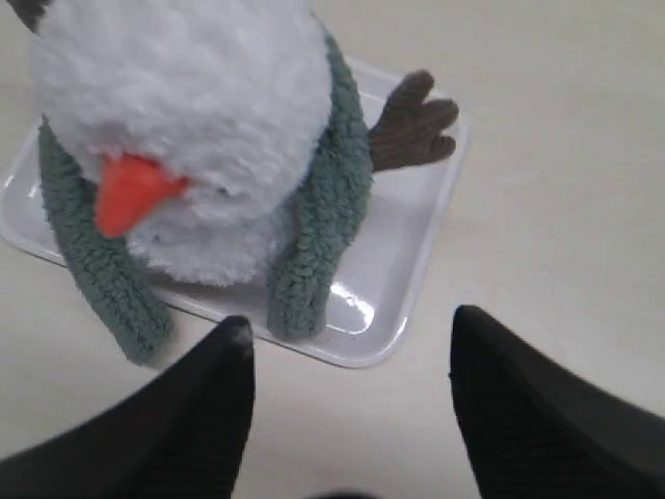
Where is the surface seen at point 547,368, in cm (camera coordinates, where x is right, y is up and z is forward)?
(3.6, -2.3, 8.6)

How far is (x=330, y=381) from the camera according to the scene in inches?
9.25

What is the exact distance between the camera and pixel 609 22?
28.6 centimetres

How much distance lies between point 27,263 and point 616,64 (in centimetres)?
30.9

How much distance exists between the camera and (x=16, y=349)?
20.9 cm

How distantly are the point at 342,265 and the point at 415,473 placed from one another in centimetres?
10.2

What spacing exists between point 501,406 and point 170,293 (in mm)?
169

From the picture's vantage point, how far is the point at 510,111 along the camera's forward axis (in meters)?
0.27

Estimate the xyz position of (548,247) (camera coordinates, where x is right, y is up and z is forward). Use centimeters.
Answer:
(11.1, -0.9, 26.4)

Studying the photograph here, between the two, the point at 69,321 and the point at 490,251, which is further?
the point at 490,251

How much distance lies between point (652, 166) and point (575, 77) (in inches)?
2.50

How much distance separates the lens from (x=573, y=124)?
274mm

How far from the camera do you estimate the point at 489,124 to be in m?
0.26

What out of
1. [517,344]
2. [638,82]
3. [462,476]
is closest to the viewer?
[517,344]

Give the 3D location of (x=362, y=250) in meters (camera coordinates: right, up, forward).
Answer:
(0.015, -0.009, 0.246)

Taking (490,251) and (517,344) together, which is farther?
(490,251)

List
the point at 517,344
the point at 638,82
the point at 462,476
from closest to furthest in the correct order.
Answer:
the point at 517,344, the point at 462,476, the point at 638,82

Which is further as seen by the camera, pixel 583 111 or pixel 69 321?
pixel 583 111

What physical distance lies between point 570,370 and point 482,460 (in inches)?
7.33

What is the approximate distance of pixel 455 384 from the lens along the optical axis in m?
0.11

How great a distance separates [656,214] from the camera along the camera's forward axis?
27.8 centimetres

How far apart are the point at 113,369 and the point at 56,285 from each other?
42 millimetres

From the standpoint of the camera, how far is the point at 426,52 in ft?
0.85
